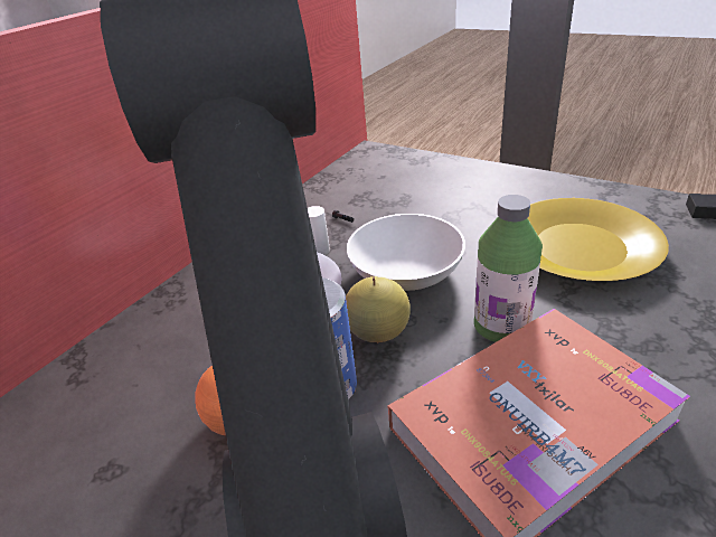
The bottle at [507, 271] is at a depth of 0.506 metres.
The z-distance from the camera to the book at [534, 424] is 0.437 metres.
The camera is separated from point [308, 242] by 0.244 metres.
